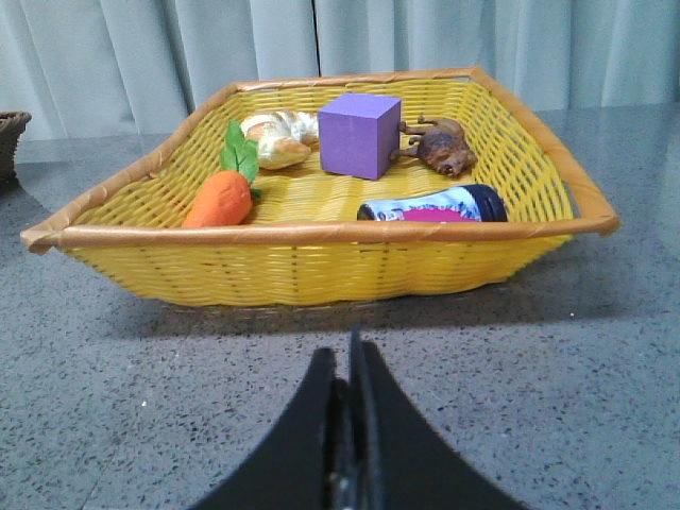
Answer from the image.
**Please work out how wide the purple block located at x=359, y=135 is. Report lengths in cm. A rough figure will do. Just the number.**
8

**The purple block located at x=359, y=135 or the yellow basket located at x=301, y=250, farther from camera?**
purple block

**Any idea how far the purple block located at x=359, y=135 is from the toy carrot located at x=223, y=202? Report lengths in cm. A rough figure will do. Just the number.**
15

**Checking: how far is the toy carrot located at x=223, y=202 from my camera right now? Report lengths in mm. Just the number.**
380

